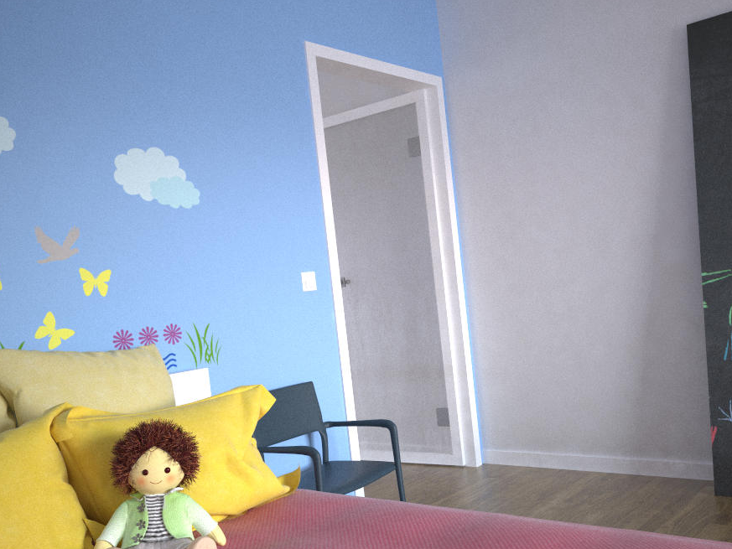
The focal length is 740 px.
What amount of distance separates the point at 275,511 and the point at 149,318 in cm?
97

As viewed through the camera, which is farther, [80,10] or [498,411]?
[498,411]

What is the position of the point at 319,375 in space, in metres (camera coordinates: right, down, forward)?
(-0.20, 0.43, 3.17)

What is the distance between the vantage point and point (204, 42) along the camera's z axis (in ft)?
9.51

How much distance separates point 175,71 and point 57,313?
1006mm

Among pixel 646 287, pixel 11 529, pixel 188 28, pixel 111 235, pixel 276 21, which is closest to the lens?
pixel 11 529

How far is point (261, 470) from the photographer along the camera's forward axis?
196cm

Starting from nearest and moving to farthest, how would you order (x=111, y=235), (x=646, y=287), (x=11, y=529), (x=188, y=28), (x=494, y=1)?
(x=11, y=529), (x=111, y=235), (x=188, y=28), (x=646, y=287), (x=494, y=1)

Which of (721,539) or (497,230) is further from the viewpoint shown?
(497,230)

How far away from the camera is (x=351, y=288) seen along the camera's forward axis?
175 inches

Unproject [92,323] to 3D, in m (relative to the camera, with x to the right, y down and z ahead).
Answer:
(-0.89, 0.16, 2.43)

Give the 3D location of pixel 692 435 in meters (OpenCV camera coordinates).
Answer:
(1.49, 0.74, 3.32)

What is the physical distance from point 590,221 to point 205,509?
249 cm

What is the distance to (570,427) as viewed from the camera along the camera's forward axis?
3.71m

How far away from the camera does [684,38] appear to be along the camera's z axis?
3288mm

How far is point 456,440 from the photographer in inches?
159

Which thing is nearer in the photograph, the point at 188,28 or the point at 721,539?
the point at 721,539

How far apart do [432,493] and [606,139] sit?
189cm

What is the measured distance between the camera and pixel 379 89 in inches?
174

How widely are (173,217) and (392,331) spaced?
6.09ft

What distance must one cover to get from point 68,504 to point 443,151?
9.45ft

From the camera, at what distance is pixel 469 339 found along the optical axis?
160 inches

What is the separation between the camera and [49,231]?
236 centimetres
